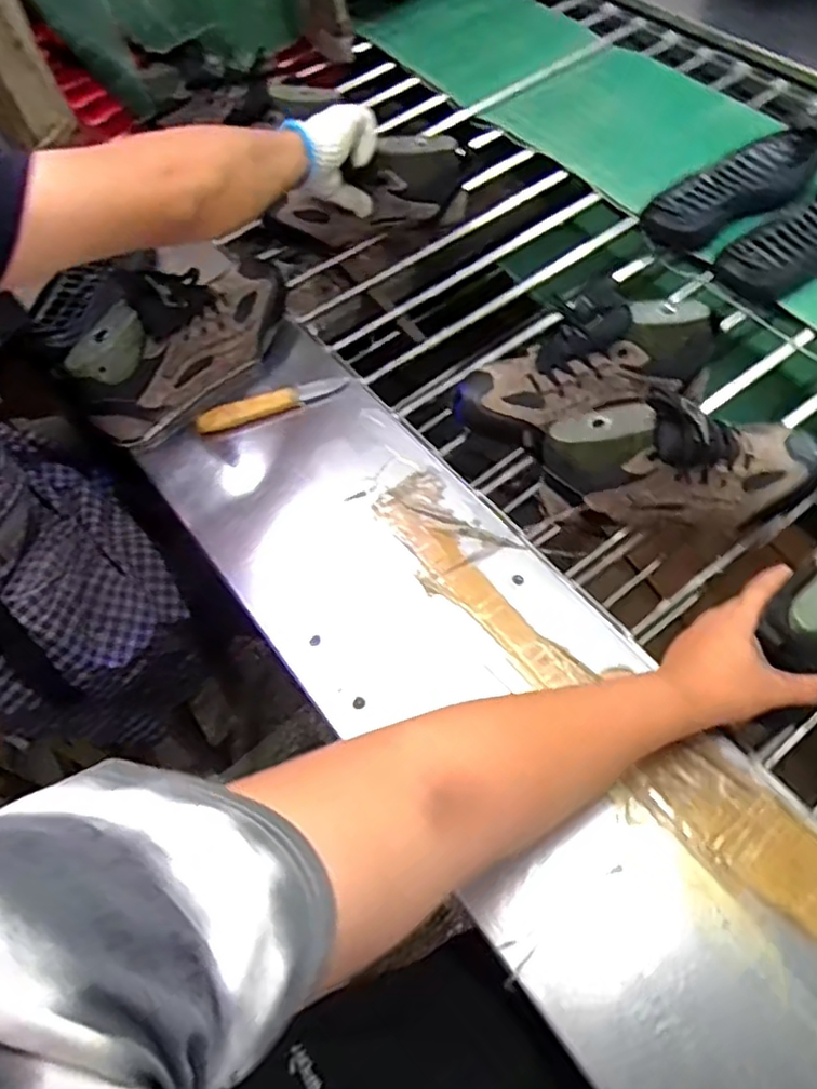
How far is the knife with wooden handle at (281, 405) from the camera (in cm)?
78.6
